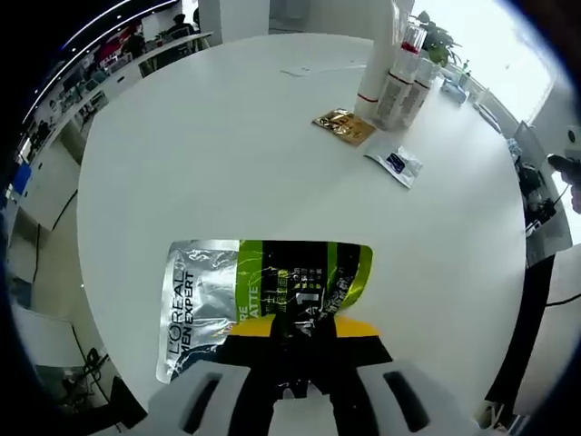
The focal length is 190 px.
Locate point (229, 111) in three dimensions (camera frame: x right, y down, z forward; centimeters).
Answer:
(-9.7, -16.5, 21.5)

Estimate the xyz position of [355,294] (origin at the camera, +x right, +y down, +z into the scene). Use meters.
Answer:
(0.038, 0.043, 0.121)

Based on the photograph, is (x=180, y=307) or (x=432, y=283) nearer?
(x=180, y=307)

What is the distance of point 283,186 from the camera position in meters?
0.169

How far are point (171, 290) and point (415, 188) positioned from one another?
26.0cm

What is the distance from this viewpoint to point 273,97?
9.21 inches

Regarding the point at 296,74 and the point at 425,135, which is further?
the point at 296,74

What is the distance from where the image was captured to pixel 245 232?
0.490 ft

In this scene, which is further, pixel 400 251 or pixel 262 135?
pixel 262 135

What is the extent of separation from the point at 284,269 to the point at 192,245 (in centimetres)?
8.0

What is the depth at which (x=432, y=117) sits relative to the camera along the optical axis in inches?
10.96

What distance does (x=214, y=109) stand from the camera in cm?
21.7

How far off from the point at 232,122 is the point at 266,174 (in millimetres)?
105

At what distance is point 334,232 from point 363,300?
0.193ft

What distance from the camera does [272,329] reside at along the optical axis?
90 mm

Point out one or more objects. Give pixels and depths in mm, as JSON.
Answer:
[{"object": "small white sachet", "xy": [395, 164], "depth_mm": 194}, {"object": "round white table", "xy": [209, 173], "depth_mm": 170}, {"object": "gold sachet", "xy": [344, 125], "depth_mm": 211}]

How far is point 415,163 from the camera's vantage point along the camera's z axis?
0.203 m

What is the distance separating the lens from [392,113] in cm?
18.6
